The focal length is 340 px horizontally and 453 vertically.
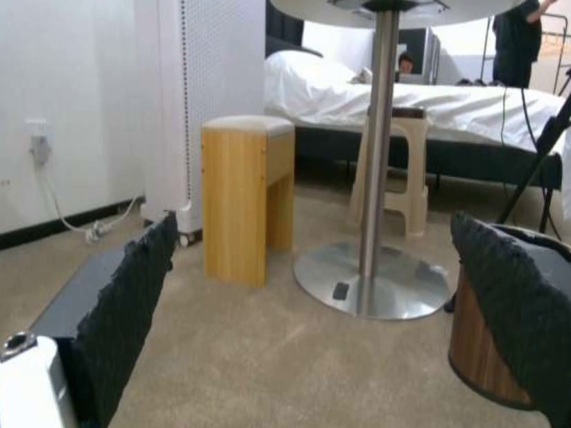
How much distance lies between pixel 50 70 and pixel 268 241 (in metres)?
1.083

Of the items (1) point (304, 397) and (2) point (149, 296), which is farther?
(1) point (304, 397)

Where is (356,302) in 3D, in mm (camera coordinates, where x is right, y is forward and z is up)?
(234, 1093, -217)

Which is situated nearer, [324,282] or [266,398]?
[266,398]

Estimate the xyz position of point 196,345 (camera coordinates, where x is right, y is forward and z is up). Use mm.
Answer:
(-236, 895, -264)

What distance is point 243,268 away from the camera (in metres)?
1.185

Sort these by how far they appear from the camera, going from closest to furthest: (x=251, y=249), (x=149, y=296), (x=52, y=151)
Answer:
(x=149, y=296)
(x=251, y=249)
(x=52, y=151)

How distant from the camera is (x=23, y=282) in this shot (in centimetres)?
113.9

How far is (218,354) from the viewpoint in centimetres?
86.6

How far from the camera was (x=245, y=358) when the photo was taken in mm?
860

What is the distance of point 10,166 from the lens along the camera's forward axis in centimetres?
136.0

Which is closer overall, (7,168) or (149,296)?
(149,296)

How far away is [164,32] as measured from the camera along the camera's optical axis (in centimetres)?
133.4

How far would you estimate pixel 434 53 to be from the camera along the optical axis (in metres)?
5.052

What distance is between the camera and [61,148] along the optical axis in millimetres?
1516

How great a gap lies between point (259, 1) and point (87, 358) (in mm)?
1741

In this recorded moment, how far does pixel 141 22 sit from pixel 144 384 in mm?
1107

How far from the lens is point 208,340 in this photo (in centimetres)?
91.4

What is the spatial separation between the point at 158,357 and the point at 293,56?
2093mm

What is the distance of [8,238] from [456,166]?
2.291 m

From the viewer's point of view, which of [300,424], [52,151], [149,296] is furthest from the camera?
[52,151]

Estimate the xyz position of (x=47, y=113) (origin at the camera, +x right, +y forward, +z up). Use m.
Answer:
(-1.023, 1.459, 0.325)

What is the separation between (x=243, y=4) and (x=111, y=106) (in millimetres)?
768
